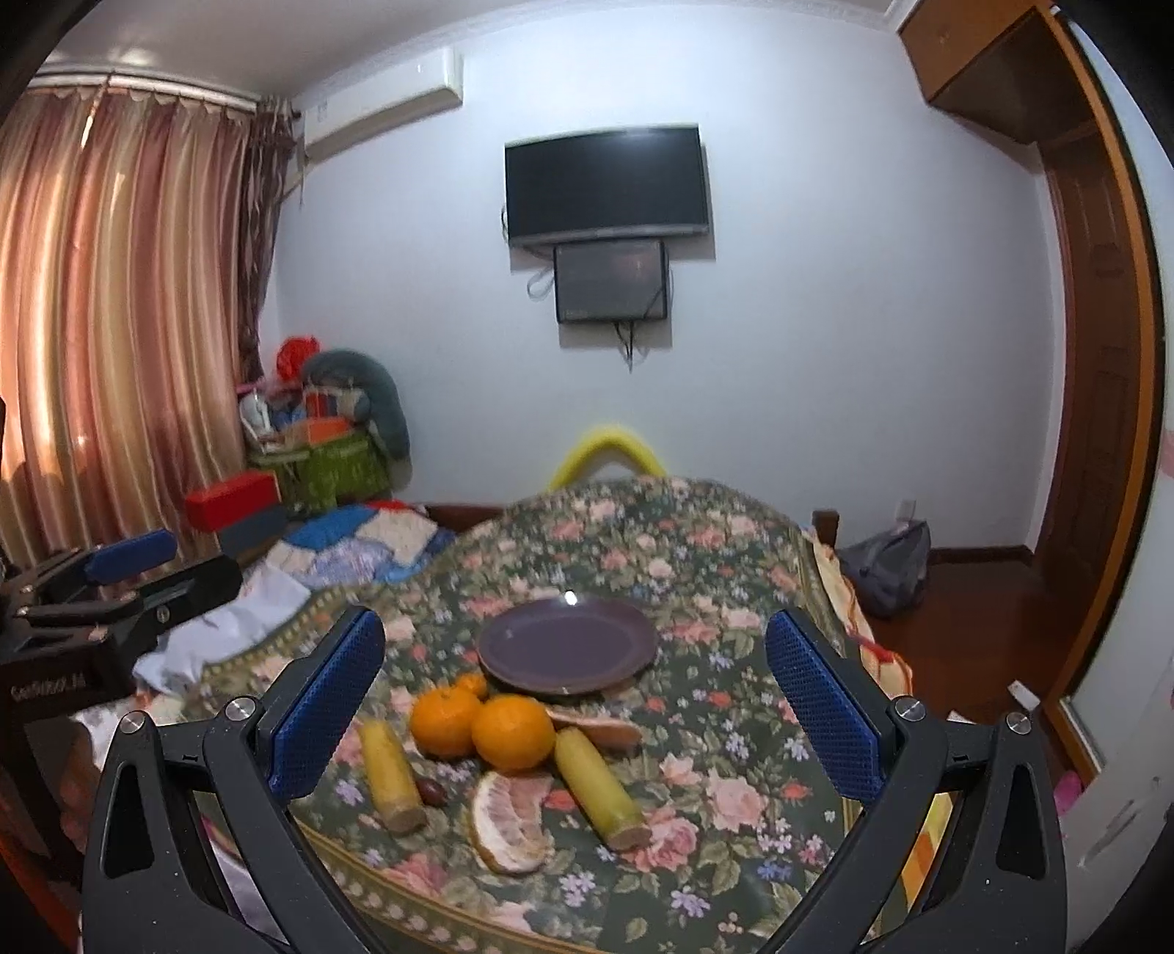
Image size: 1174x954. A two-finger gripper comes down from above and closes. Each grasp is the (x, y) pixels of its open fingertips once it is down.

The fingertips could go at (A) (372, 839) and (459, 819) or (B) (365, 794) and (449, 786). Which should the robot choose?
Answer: B

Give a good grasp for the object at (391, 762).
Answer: [[360, 785], [425, 771]]

